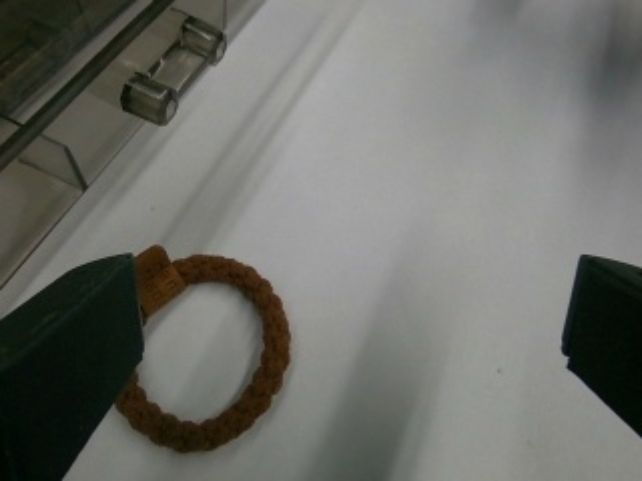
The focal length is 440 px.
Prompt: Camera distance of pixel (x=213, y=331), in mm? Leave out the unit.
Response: 132

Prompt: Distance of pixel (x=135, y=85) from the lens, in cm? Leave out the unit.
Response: 10.3

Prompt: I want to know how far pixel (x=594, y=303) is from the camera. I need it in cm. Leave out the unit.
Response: 8.0

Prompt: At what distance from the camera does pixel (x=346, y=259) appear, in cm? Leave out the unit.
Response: 15.1

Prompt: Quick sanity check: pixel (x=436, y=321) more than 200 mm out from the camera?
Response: No.

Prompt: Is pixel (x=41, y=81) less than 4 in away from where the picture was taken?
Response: No.

